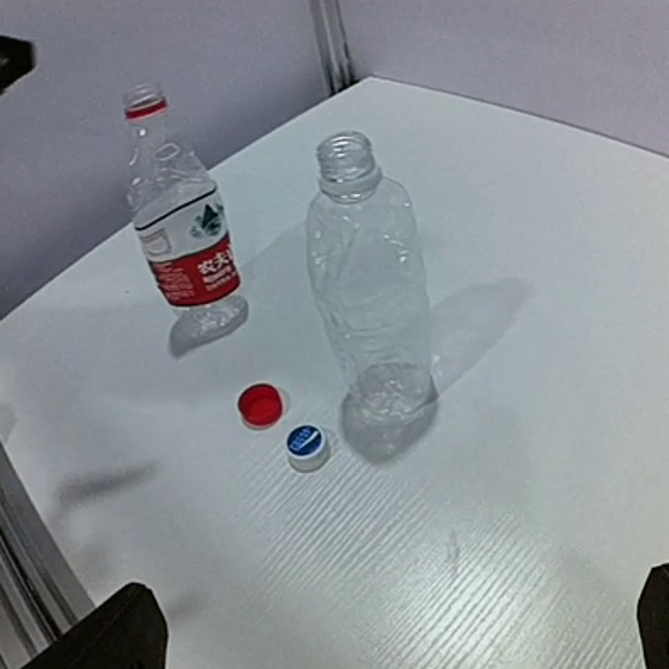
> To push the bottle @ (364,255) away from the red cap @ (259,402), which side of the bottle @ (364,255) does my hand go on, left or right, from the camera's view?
left
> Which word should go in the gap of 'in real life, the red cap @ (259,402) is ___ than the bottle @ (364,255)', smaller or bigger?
smaller
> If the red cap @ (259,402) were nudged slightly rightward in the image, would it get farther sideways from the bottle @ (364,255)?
no
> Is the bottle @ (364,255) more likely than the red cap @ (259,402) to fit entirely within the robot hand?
no
